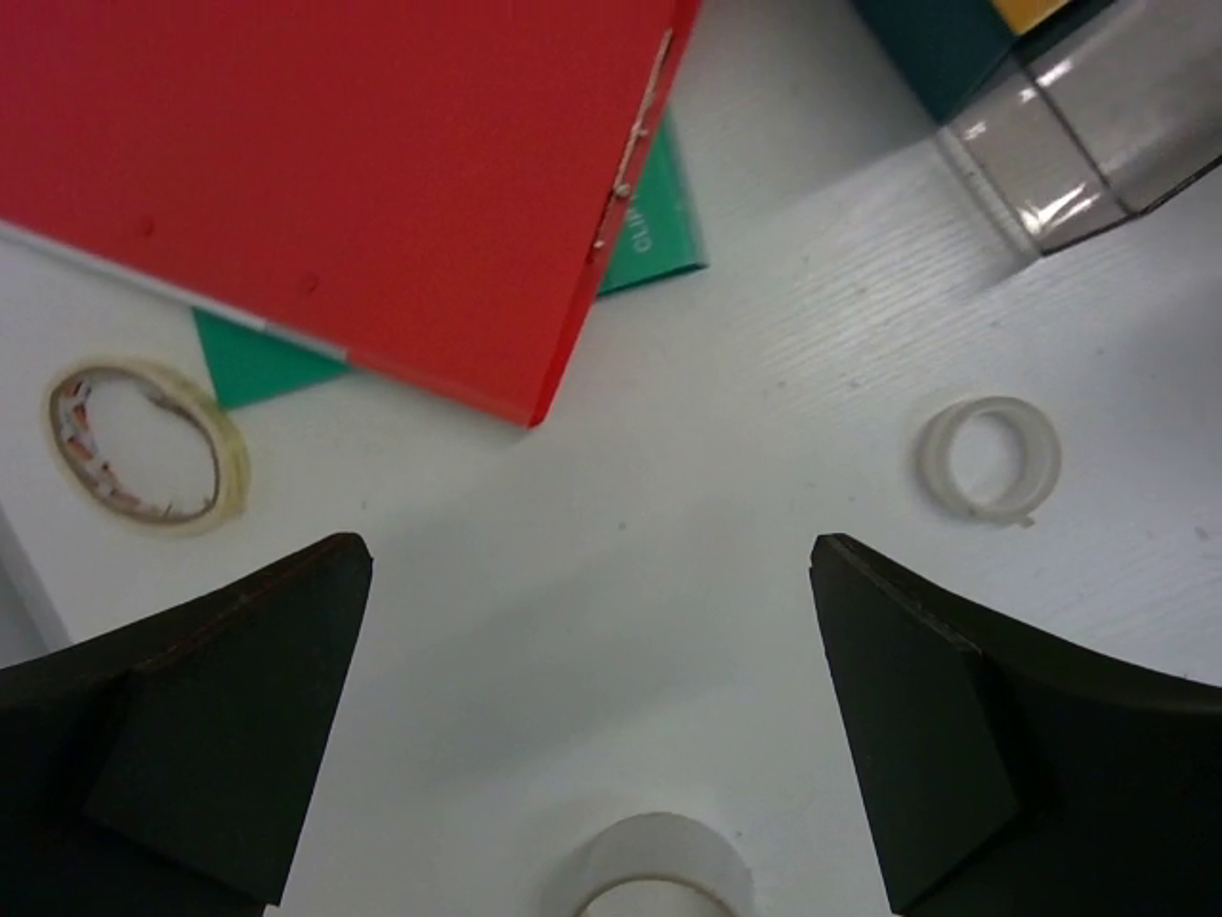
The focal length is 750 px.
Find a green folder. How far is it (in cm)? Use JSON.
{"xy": [252, 363], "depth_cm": 34.9}
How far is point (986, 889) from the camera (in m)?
0.083
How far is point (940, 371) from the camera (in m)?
0.318
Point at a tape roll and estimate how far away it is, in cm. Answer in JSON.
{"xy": [167, 390], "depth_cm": 34.4}
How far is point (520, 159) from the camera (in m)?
0.298
